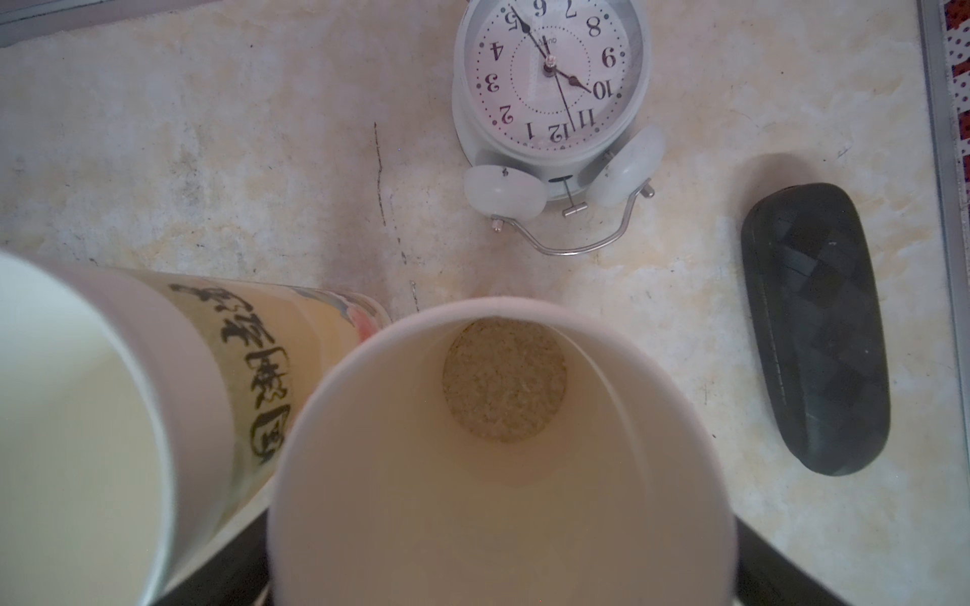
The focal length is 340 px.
Query: Determine the left-right offset of the cup at (x=159, y=373) from the fingertips.
Result: 6.7cm to the left.
Query: As viewed from the wrist camera, by how much is the cup at (x=159, y=373) above or below the gripper's line?
Result: 4.5cm up.
